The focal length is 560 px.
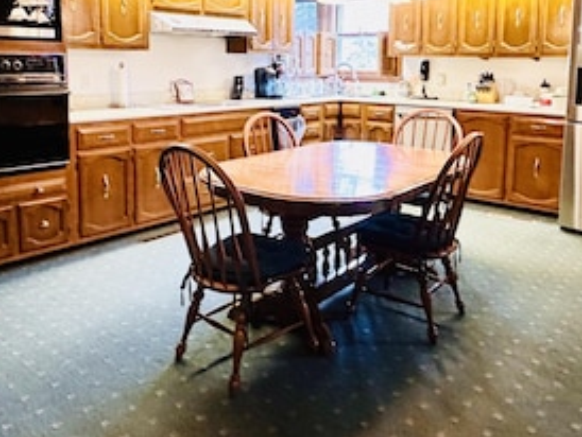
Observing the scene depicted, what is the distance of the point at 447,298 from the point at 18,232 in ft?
8.79

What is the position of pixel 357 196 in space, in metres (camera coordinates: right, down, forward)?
(0.29, -0.11, 2.40)

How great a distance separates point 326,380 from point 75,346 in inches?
47.1

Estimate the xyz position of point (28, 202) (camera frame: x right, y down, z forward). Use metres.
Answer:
(-1.68, -0.13, 3.70)

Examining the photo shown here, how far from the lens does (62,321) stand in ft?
9.98

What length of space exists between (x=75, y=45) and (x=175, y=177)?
84.9 inches

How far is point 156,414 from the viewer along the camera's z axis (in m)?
2.31

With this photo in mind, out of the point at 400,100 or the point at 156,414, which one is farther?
the point at 400,100

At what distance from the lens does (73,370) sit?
262cm

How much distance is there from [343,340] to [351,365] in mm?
235

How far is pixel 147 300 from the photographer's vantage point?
330 cm

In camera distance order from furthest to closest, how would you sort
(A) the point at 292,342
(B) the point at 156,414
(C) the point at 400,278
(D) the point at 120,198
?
(D) the point at 120,198, (C) the point at 400,278, (A) the point at 292,342, (B) the point at 156,414

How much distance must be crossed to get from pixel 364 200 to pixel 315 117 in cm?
340

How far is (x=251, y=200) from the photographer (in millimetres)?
2475

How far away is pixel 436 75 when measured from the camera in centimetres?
597

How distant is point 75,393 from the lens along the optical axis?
245 centimetres

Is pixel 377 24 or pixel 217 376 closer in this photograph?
pixel 217 376

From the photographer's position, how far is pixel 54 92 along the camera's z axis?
11.8ft

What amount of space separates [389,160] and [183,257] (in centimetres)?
163

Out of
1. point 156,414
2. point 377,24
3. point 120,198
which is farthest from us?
point 377,24

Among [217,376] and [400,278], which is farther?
[400,278]

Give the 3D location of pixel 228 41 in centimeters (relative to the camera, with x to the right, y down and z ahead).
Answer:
(-62, -177, 539)

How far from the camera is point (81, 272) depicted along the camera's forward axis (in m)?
3.68
